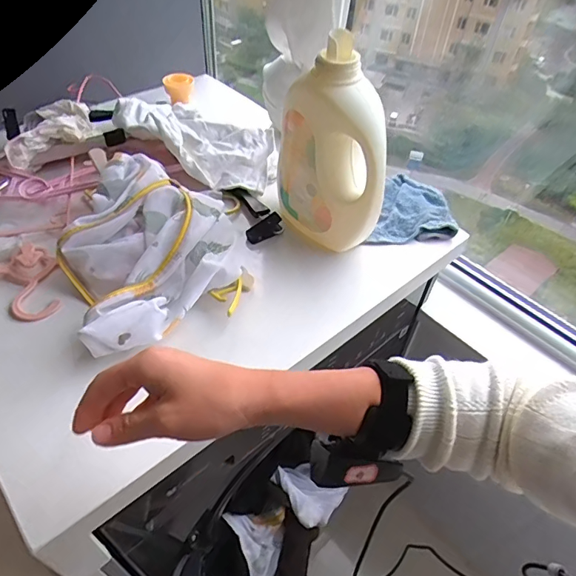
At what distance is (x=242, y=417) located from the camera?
0.979 ft

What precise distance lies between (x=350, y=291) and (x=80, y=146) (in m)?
0.497

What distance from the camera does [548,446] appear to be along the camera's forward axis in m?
0.273

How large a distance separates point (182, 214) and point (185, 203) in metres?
0.022

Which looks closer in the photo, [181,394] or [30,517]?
[181,394]

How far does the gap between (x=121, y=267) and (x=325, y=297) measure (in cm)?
26.6

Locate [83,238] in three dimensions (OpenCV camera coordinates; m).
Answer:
(-0.253, -0.061, 0.563)

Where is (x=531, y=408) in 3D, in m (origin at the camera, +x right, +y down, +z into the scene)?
(0.160, 0.079, 0.300)

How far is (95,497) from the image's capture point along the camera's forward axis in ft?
1.389

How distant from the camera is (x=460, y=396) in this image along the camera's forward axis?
325 millimetres

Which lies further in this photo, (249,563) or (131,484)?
(249,563)

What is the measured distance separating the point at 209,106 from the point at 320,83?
622 millimetres

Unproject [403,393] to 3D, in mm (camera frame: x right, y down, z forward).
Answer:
(82, 75, 321)

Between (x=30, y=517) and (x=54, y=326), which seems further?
(x=54, y=326)

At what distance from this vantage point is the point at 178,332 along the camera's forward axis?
535 millimetres

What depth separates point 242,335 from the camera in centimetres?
56.1

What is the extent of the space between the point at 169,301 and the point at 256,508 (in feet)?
1.838

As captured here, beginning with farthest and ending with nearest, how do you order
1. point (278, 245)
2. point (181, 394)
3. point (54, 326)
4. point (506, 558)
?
point (506, 558) → point (278, 245) → point (54, 326) → point (181, 394)

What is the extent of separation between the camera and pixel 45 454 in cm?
44.1

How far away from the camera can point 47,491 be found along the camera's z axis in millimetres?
423

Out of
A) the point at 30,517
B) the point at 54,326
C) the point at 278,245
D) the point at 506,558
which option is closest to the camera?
the point at 30,517

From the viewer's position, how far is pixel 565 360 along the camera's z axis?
0.761m

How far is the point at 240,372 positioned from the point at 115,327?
23.0cm
